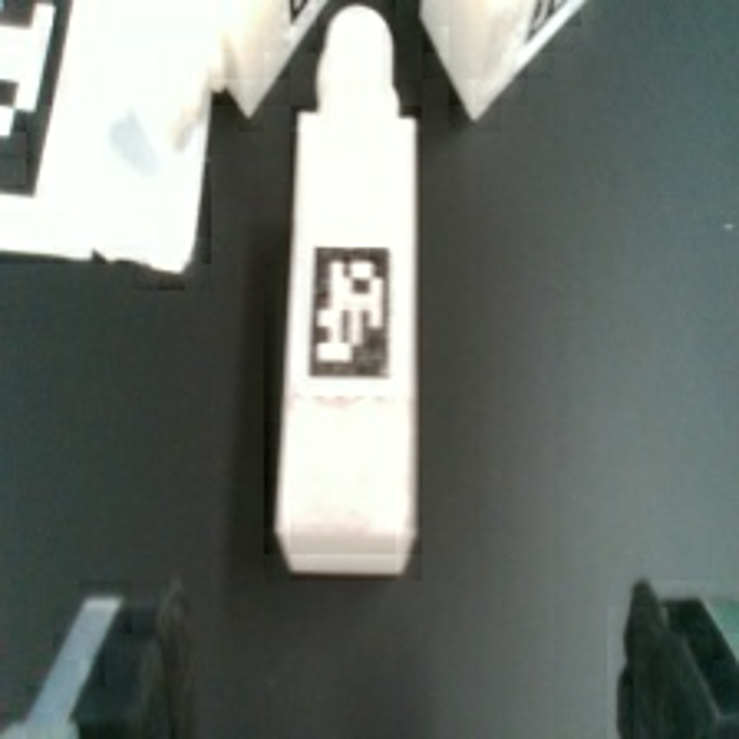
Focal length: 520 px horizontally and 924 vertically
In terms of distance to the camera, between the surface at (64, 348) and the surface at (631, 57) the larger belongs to the surface at (631, 57).
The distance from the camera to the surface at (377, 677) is 137 millimetres.
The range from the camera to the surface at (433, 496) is 148 millimetres.
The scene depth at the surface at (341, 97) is 144 millimetres.
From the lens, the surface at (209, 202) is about 164 millimetres away.
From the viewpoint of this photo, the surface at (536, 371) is 157 millimetres away.
